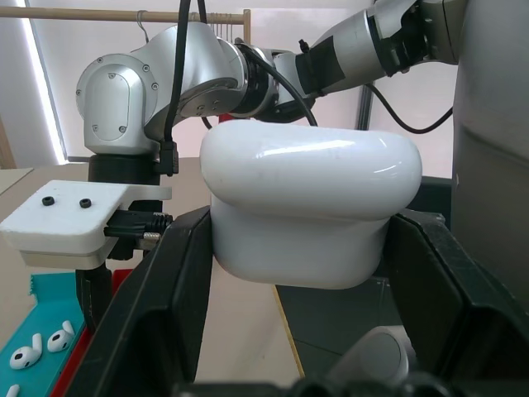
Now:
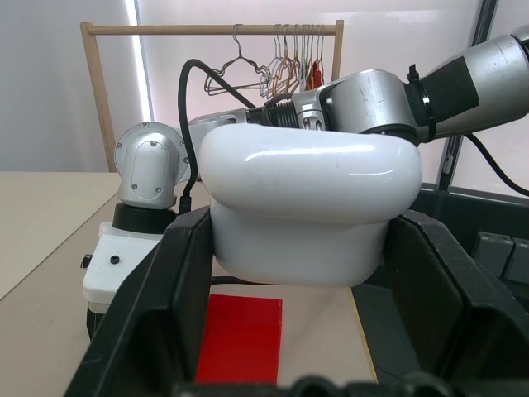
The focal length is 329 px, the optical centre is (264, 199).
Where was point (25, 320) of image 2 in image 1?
out of view
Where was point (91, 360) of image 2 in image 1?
on the gripper
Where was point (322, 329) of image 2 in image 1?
[241, 286]
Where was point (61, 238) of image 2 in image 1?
out of view
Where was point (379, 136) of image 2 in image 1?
on the gripper
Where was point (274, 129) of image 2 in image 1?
on the gripper
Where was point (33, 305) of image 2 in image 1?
out of view
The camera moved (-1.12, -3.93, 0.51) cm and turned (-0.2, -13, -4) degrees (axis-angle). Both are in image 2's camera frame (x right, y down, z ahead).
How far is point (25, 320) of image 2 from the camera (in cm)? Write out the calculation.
Match in image 1: out of view, so can't triangulate
Depth by eye ≈ 32.1 cm
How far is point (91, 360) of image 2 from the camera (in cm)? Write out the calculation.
Match in image 1: it moves with the camera, so can't triangulate
Depth by eye ≈ 5.7 cm
